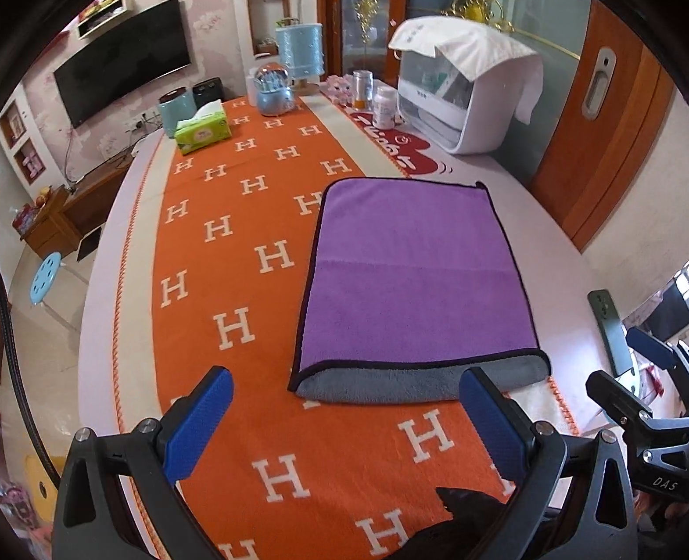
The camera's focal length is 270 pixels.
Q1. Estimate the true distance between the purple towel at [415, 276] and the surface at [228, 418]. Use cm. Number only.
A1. 27.1

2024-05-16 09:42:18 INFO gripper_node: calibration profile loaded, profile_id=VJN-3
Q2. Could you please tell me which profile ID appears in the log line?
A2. The profile ID in the log line is VJN-3.

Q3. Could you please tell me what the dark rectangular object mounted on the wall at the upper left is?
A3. A flat-screen television

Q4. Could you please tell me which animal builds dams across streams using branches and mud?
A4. The beaver

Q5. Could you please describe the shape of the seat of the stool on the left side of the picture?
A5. The seat of the stool is round.

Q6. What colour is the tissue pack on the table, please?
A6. Green

